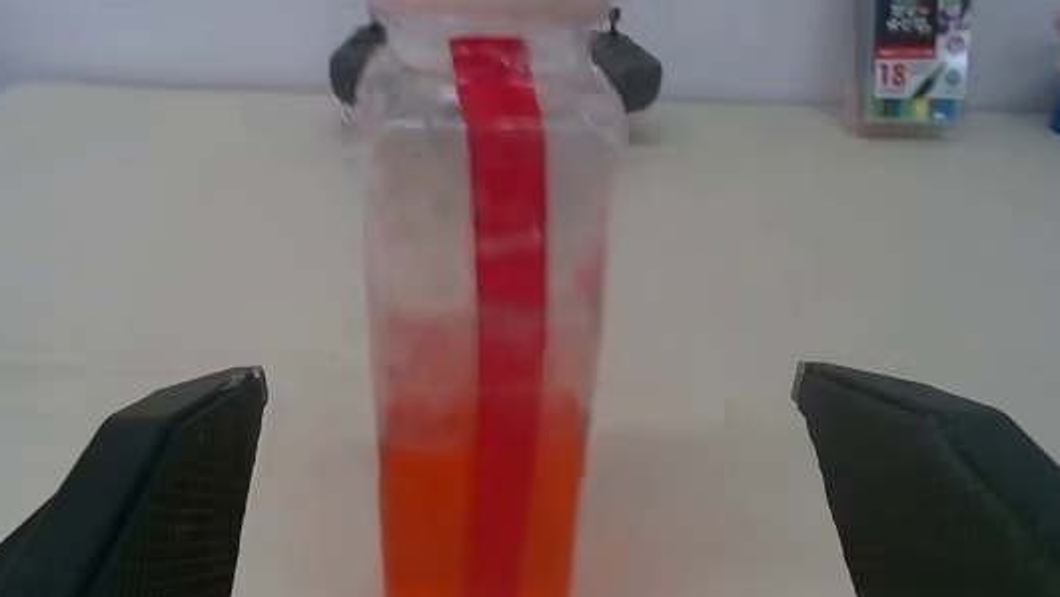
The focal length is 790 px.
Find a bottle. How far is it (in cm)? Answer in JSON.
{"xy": [490, 118], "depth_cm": 12.2}
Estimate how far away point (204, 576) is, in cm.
7.9
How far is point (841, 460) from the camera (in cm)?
9.2
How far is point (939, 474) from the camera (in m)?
0.073
